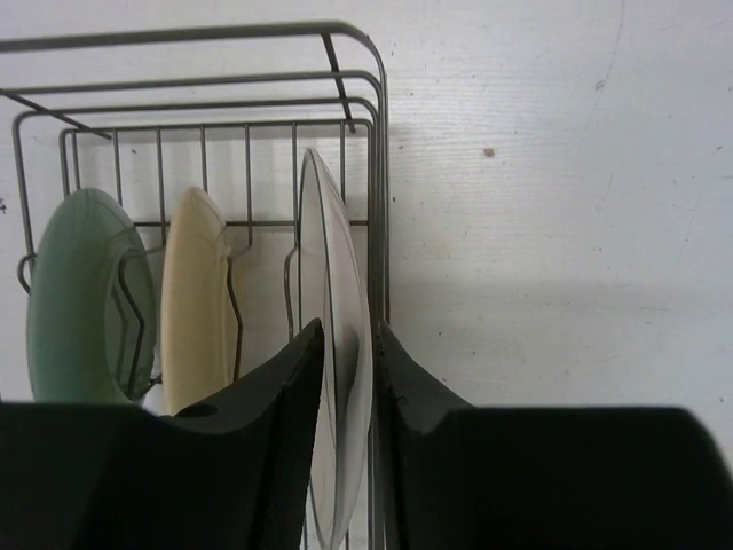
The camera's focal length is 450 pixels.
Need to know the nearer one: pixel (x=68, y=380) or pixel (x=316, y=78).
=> pixel (x=68, y=380)
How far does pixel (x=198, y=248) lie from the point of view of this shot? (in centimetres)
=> 19.7 centimetres
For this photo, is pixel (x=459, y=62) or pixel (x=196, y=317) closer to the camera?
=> pixel (x=196, y=317)
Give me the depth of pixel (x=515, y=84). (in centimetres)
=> 27.3 centimetres
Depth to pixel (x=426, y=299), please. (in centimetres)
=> 30.1 centimetres
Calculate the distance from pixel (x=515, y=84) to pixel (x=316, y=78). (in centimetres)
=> 12.3 centimetres
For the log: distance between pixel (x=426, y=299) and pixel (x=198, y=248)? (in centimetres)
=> 15.7 centimetres
